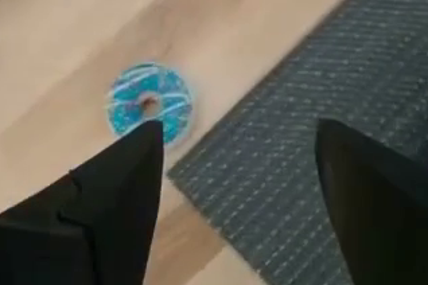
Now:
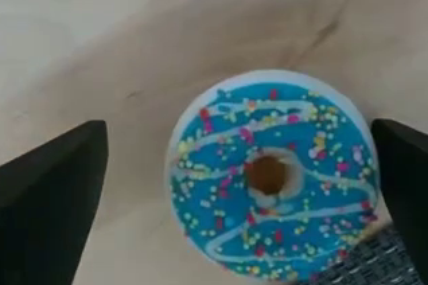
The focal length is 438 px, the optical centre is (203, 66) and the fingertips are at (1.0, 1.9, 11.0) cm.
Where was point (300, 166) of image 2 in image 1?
[159, 96]
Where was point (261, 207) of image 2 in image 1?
[146, 115]
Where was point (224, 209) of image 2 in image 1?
[129, 116]
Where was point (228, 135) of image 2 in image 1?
[127, 85]
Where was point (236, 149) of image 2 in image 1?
[132, 91]
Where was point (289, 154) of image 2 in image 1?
[153, 90]
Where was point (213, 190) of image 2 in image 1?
[123, 108]
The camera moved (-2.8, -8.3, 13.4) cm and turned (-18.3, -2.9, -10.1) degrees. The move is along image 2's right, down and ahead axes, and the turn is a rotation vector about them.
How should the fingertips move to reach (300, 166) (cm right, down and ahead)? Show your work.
In image 1: (159, 96)
Lens distortion: small
Without the rotation = (159, 96) rotated by (18.3, 2.9, 10.1) degrees = (188, -52)
Shift in y = -52 - 166 = -218 px
Pixels from centre = -52 - 66 = -118 px
Depth = (focal length * move down - pixels from centre * move ahead) / shift = (438 * (-8.3) - (-118) * 13.4) / (-218) = (-3635.4 - (-1581.2)) / (-218) = -2054.2 / (-218) = 9.4 cm
Right of the camera = (x - centre x) * depth / focal length = (300 - 203) * 9.4 / 438 = 2.1 cm
Down from the camera = (y - centre y) * depth / focal length = (166 - 66) * 9.4 / 438 = 2.1 cm
From the fingertips = (right, down, depth) - fingertips = (2.1, 2.1, 9.4) - (1.0, 1.9, 11.0) = (1.1, 0.2, -1.6) cm
Between the fingers? yes
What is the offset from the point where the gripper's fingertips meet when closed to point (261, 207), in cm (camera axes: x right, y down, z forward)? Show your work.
In image 1: (146, 115)
Lens distortion: small
Without the rotation = (146, 115) rotated by (18.3, 2.9, 10.1) degrees = (172, -35)
Shift in y = -35 - 207 = -242 px
Pixels from centre = -35 - 66 = -101 px
Depth = (focal length * move down - pixels from centre * move ahead) / shift = (438 * (-8.3) - (-101) * 13.4) / (-242) = (-3635.4 - (-1353.4)) / (-242) = -2282 / (-242) = 9.4 cm
Right of the camera = (x - centre x) * depth / focal length = (261 - 203) * 9.4 / 438 = 1.2 cm
Down from the camera = (y - centre y) * depth / focal length = (207 - 66) * 9.4 / 438 = 3.0 cm
From the fingertips = (right, down, depth) - fingertips = (1.2, 3.0, 9.4) - (1.0, 1.9, 11.0) = (0.2, 1.1, -1.6) cm
Between the fingers? yes
